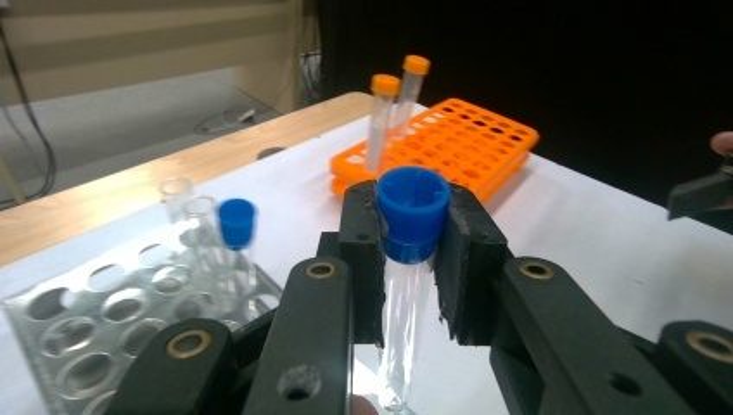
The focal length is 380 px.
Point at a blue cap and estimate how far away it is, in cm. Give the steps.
Position in the image: (235, 210)
Edge pixels: (236, 199), (236, 249)
Apparent size = 249 − 199 = 50 px
Real size ≈ 2.2 cm
Depth = focal length × real size ÷ apparent size = 380 × 2.2 ÷ 50 = 16.7 cm
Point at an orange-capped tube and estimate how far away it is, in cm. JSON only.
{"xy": [386, 83], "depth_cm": 29.4}
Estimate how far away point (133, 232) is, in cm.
31.3
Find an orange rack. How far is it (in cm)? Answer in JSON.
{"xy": [464, 142], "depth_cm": 40.4}
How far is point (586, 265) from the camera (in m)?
0.346
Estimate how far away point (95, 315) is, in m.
0.172
